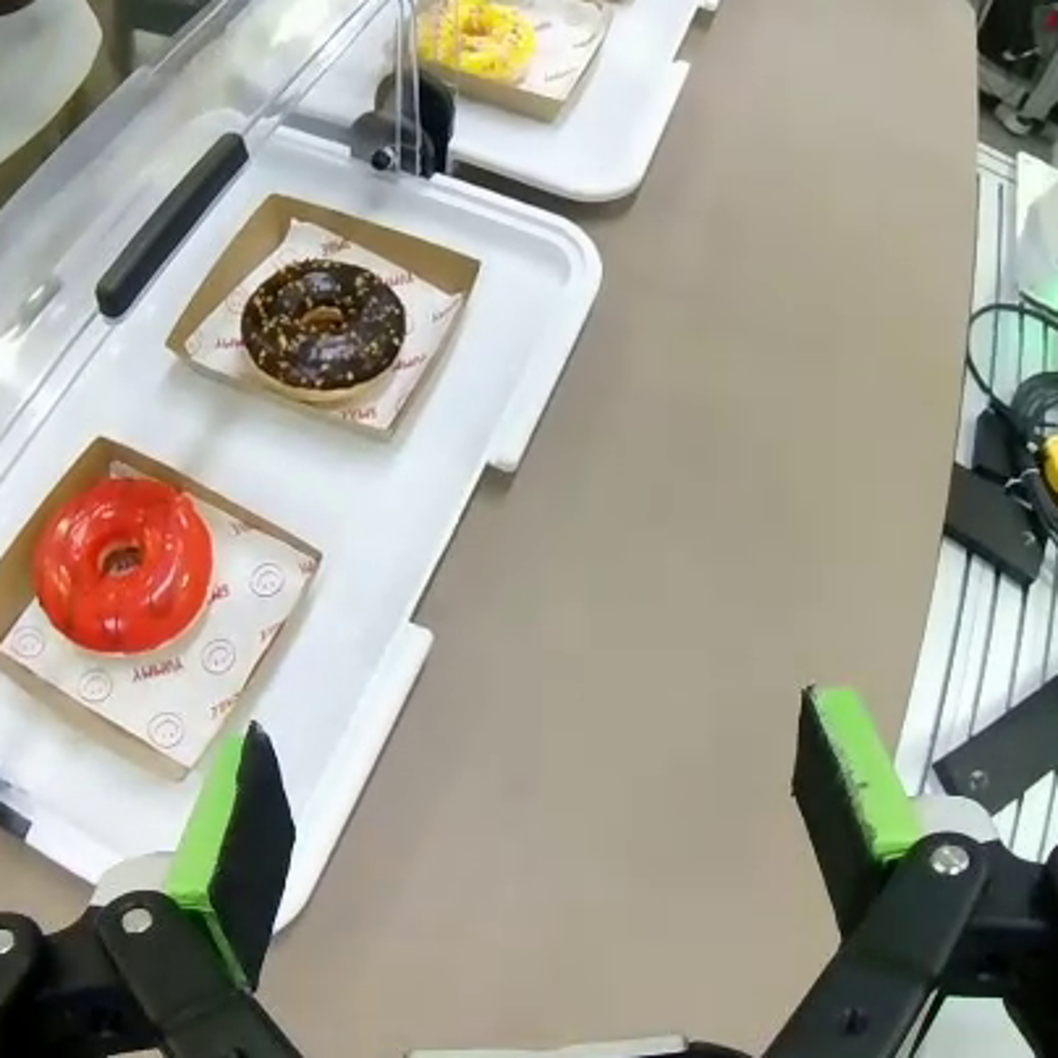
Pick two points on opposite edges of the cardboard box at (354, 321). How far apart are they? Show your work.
True size ~ 14.9 cm
Edges: (214, 269), (444, 355)
Size in the image = sqrt((444 - 214)**2 + (355 - 269)**2) = 246 px
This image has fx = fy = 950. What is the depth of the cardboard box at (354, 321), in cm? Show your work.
Depth = focal length * true size / size in the image = 950 * 14.9 / 246 = 57.5 cm
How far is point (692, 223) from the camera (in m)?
0.624
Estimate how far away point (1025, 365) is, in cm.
77.6
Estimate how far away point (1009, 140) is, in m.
2.057
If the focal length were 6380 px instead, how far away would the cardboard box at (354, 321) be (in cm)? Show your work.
Depth = focal length * true size / size in the image = 6380 * 14.9 / 246 = 386.4 cm
